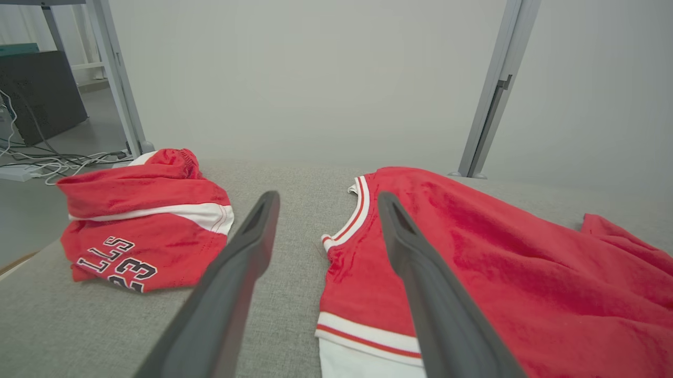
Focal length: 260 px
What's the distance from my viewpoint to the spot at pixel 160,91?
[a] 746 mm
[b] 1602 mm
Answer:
a
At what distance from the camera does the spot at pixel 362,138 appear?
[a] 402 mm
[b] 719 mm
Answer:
b
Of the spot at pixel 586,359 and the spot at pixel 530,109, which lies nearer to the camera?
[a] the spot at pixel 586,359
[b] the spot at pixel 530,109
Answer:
a
